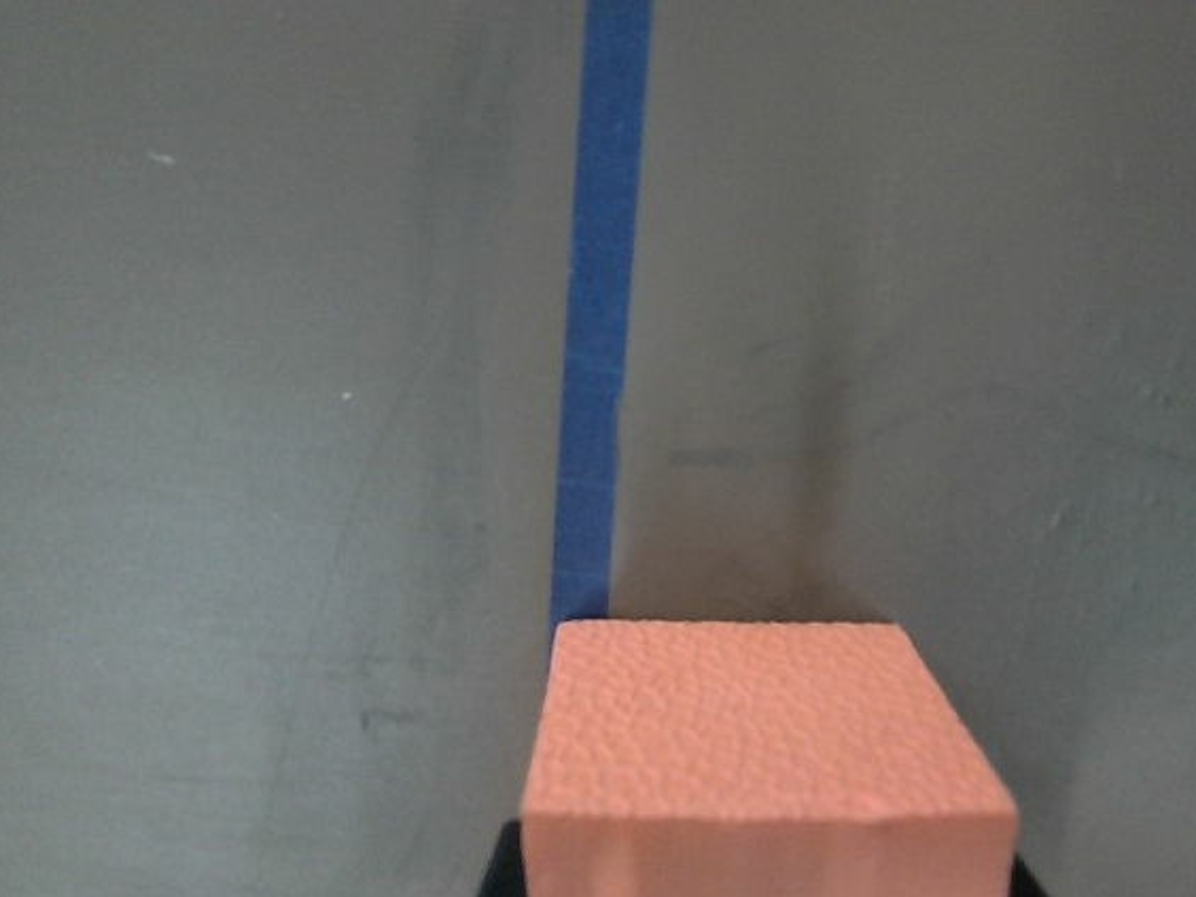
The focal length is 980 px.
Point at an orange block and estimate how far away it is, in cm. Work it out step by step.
Position in the image: (768, 825)
Edges: (524, 819), (1014, 819)
Size in the image = 1014 - 524 = 490 px
Actual size: about 5.9 cm
Depth = focal length * actual size / size in the image = 980 * 5.9 / 490 = 11.8 cm
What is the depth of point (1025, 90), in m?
0.152
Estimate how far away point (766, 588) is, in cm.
17.2
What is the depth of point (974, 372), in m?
0.163
